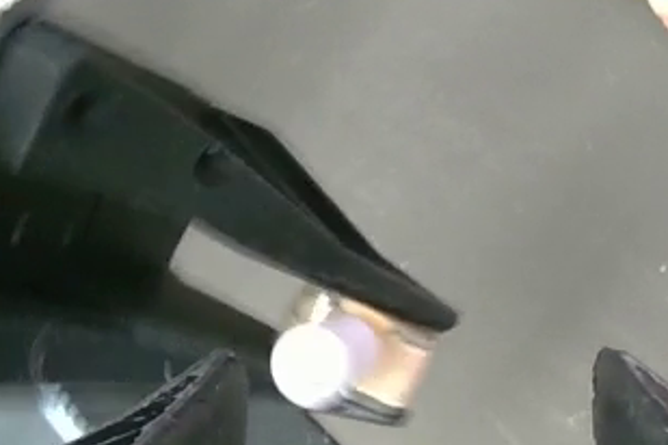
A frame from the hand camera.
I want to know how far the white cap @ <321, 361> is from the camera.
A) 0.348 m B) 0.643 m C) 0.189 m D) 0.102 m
C
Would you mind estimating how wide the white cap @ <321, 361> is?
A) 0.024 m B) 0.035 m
A
